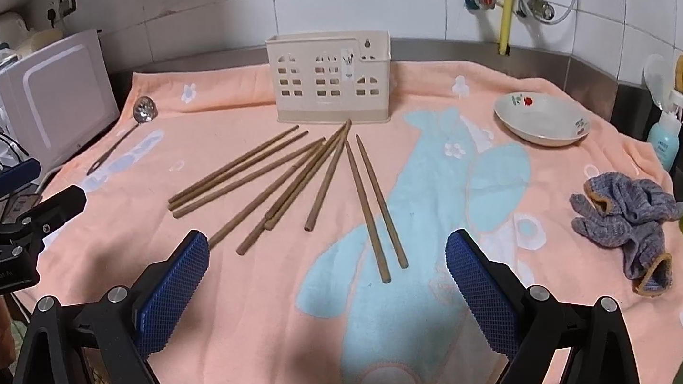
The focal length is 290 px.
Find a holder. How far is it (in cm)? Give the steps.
Pixel: (329, 77)
Edges: (272, 79), (389, 76)
Apparent span = √((389 − 272)² + (79 − 76)²) = 117 px
Real span ≈ 18.7 cm
Depth = focal length × real span ÷ apparent span = 290 × 18.7 ÷ 117 = 46.4 cm
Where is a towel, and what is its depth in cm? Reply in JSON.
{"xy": [254, 327], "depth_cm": 19.5}
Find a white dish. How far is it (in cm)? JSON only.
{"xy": [543, 118], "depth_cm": 42.2}
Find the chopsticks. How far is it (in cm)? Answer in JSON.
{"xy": [301, 179], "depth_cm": 35.4}
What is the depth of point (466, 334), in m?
0.170
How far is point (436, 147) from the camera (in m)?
0.397
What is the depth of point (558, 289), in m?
0.176
